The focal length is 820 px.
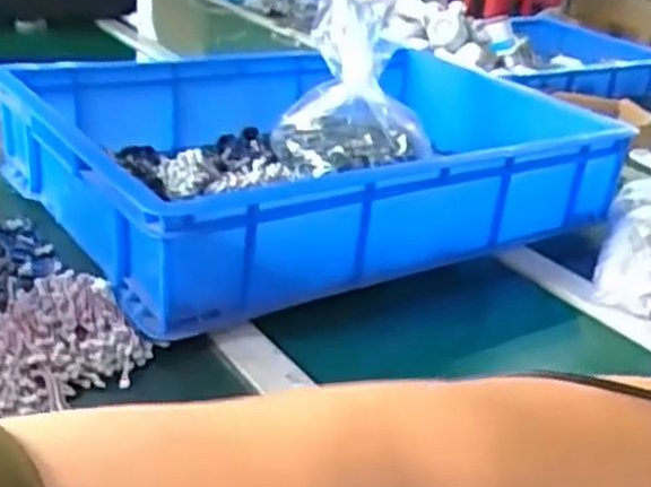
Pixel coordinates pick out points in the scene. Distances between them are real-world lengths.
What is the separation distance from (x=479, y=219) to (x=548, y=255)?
5.96 inches

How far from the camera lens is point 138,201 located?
0.616 m

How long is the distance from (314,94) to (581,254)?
0.375 meters

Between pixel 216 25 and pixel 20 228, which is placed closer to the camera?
pixel 20 228

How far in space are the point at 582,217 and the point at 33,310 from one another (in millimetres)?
614

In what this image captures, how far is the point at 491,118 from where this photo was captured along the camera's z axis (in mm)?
1168

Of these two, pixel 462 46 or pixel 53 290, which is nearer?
pixel 53 290

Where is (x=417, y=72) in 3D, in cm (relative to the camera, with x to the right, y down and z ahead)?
(12.9, -24.0, 114.6)

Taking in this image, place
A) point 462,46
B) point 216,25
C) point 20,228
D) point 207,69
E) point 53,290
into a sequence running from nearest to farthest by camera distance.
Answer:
point 53,290
point 20,228
point 207,69
point 462,46
point 216,25

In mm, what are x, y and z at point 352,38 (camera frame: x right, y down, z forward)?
(36, -278, 1108)

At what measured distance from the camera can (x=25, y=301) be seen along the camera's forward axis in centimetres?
68.5

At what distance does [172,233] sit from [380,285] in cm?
24.8

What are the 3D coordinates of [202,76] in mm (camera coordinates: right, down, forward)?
(-156, -213, 1045)

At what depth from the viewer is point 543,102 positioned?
1.153 meters

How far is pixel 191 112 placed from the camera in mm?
1079

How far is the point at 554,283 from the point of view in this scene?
0.859 meters

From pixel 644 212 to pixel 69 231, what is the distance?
61.4 cm

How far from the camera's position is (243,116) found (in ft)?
3.634

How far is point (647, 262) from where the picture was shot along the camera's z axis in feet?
2.547

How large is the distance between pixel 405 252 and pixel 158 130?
41.0 centimetres

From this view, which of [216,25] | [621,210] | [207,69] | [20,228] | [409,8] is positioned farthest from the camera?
[216,25]

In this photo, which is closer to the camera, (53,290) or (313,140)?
(53,290)

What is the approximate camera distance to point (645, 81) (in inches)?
61.77
